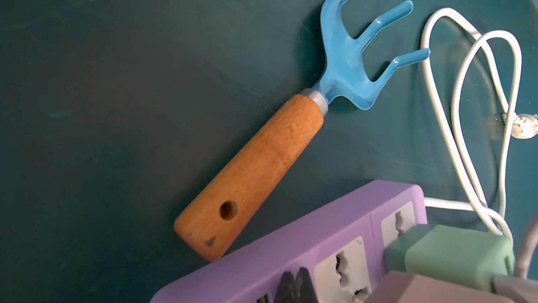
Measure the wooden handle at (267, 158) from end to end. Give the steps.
Actual span ≈ 7.6 cm
Opposite edges: (191, 246), (316, 103)
Apparent span = √((316 − 191)² + (246 − 103)²) = 190 px
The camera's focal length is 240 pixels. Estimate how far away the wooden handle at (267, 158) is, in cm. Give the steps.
Depth = focal length × actual span ÷ apparent span = 240 × 7.6 ÷ 190 = 9.6 cm
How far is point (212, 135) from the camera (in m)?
0.11
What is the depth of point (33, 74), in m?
0.08
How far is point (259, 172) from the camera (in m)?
0.10
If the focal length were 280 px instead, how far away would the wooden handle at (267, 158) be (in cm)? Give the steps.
Depth = focal length × actual span ÷ apparent span = 280 × 7.6 ÷ 190 = 11.2 cm
